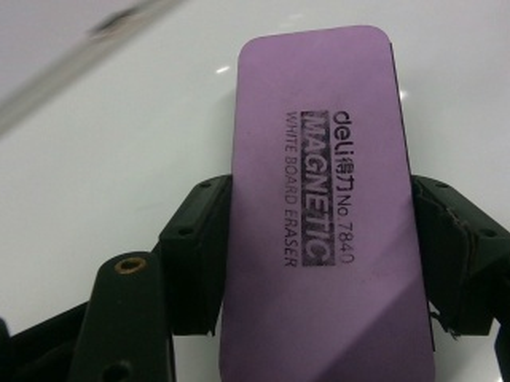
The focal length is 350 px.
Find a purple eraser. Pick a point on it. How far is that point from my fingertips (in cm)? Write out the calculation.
Where the fingertips would meet: at (316, 214), depth ≈ 11.4 cm
Purple eraser: at (327, 322), depth ≈ 7.6 cm
Forward = object depth − fingertip depth = 7.6 − 11.4 = -3.8 cm
Right of the fingertips ≈ -0.1 cm
Down from the fingertips ≈ 2.1 cm
Straight-line distance = √(forward² + right² + down²) = √((-3.8)² + (-0.1)² + 2.1²) = 4.3 cm
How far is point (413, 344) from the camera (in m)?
0.073
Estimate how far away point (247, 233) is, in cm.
8.6
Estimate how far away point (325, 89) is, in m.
0.098
